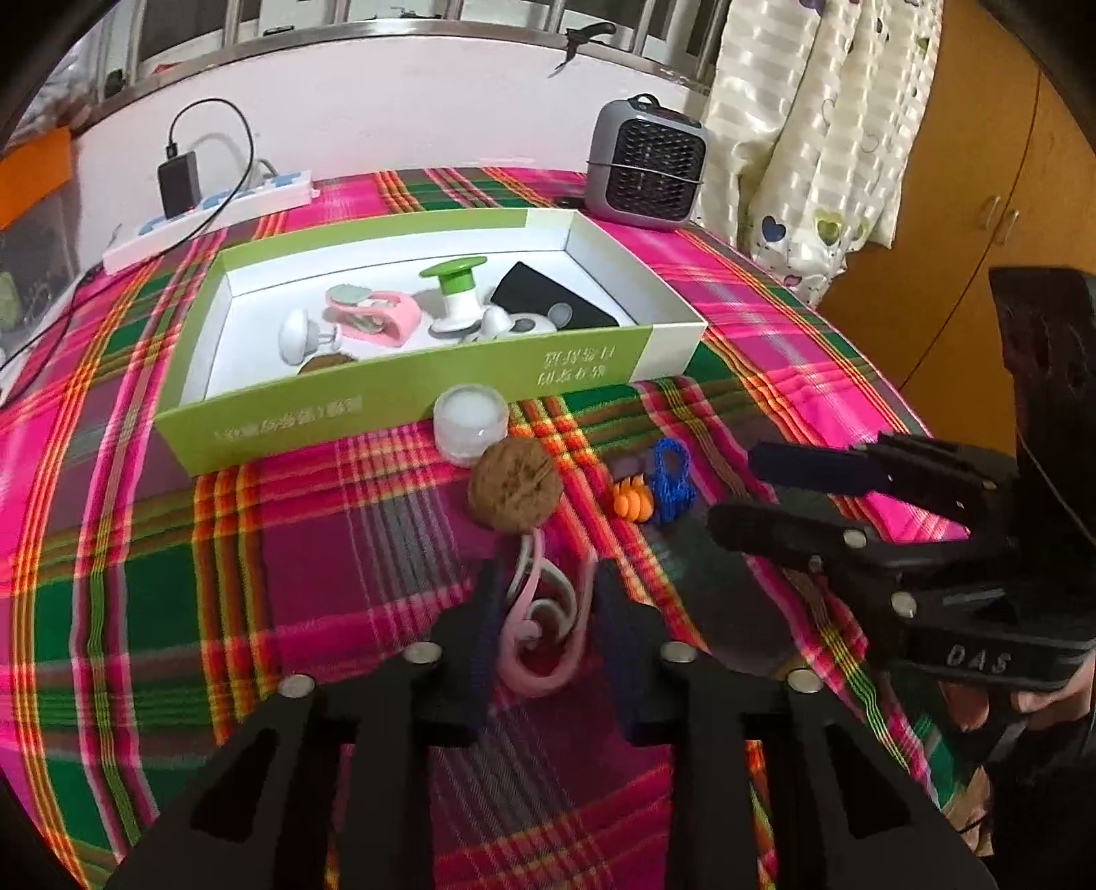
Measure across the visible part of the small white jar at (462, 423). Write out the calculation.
Real size ≈ 3.0 cm
Endpoints: (435, 446), (499, 394)
Apparent size = √((499 − 435)² + (446 − 394)²) = 82 px
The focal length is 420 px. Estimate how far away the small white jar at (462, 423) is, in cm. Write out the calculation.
Distance = focal length × real size / apparent size = 420 × 3.0 / 82 = 15.4 cm
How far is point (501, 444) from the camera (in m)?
0.131
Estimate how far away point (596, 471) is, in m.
0.163
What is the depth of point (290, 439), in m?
0.137
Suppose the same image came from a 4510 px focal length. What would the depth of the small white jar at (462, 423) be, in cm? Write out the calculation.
Distance = focal length × real size / apparent size = 4510 × 3.0 / 82 = 165.0 cm
